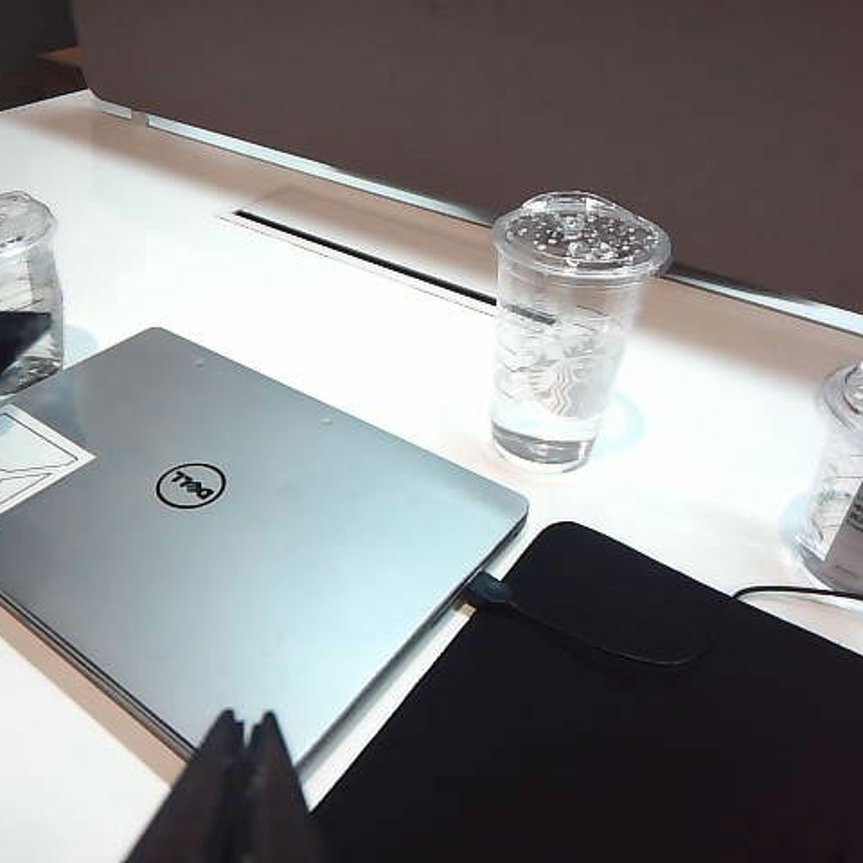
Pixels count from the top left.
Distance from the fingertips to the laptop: 0.352 m.
